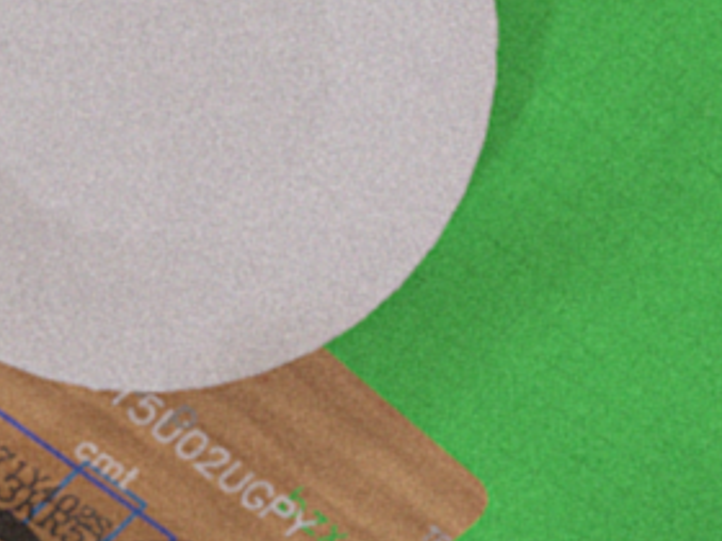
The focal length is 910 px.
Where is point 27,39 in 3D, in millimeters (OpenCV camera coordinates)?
(-87, -60, 225)

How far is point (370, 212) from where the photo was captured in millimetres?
252

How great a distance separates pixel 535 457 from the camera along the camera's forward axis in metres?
0.314

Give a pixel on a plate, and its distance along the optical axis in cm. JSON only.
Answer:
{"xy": [137, 34], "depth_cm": 23.0}

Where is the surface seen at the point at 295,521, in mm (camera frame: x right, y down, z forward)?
(-23, 83, 305)

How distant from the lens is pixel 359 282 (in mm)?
253

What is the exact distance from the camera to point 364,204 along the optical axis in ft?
0.826

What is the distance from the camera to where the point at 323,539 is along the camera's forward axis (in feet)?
1.017

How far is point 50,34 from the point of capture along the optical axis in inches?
8.88

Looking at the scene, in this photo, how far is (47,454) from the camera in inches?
10.93

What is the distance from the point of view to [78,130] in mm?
237
